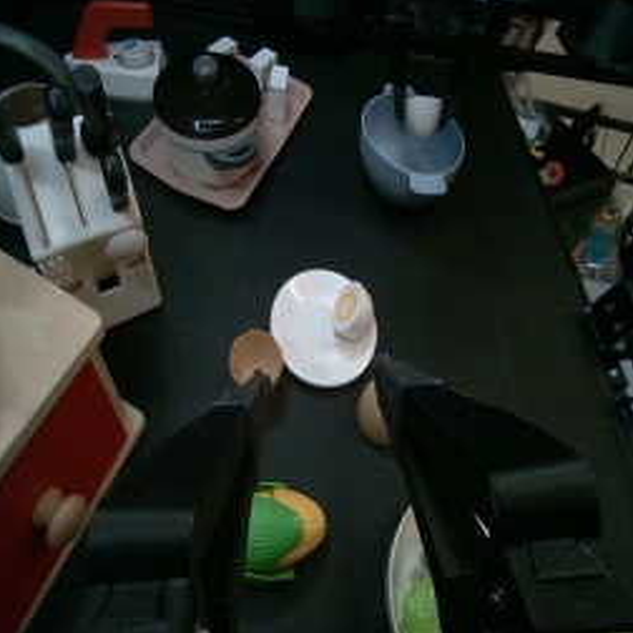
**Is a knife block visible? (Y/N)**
Y

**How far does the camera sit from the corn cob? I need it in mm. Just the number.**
244

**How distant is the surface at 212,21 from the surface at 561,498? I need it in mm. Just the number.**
653

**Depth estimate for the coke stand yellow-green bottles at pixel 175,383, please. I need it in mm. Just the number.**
no coke stand yellow-green bottles in view

